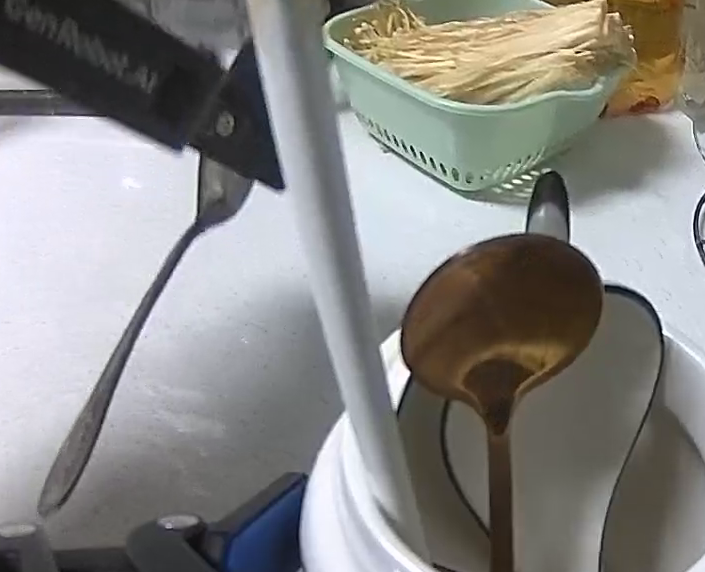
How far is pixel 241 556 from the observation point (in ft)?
0.34

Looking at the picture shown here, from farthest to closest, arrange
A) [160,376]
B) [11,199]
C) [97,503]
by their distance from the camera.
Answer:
[11,199]
[160,376]
[97,503]

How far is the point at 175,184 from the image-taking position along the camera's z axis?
1.275 ft

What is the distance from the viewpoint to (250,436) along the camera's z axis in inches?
10.45

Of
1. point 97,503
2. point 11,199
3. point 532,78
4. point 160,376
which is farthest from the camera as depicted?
point 11,199

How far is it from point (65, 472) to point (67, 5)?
0.19m

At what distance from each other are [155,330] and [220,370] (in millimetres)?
39

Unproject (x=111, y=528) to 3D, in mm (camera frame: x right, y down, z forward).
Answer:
(-87, 81, 239)

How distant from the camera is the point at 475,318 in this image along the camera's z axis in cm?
9.5

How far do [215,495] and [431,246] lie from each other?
0.508ft

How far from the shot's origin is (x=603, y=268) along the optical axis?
0.32m

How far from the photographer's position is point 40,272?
1.122 ft

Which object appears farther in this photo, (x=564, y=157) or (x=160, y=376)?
(x=564, y=157)

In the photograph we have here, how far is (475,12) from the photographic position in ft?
1.40

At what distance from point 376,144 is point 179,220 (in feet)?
0.39

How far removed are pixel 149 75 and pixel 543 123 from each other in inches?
9.36

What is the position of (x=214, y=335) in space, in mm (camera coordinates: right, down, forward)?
(-58, 20, 305)

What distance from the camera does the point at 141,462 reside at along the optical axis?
0.26 metres

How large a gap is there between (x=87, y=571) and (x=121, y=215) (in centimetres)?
30.9

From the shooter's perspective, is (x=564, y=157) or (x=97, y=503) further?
(x=564, y=157)

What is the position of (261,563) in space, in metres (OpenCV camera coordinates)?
(-0.015, 0.042, 0.108)

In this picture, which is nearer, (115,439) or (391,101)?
(115,439)

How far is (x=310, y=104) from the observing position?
0.217 ft
